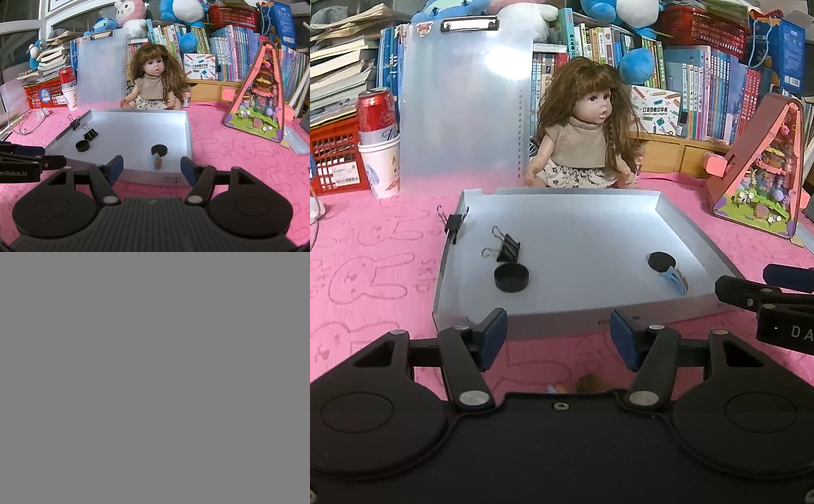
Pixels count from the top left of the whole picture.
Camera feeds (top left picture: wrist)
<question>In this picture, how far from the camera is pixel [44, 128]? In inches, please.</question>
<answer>15.7 in</answer>
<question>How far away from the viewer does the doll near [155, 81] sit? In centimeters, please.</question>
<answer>44.8 cm</answer>
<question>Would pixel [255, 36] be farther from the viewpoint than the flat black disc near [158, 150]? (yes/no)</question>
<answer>Yes</answer>
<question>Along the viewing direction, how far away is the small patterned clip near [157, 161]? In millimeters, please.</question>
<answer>252 mm</answer>
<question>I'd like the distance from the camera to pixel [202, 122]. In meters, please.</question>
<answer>0.402 m</answer>
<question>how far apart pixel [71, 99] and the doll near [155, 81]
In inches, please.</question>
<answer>13.6 in</answer>
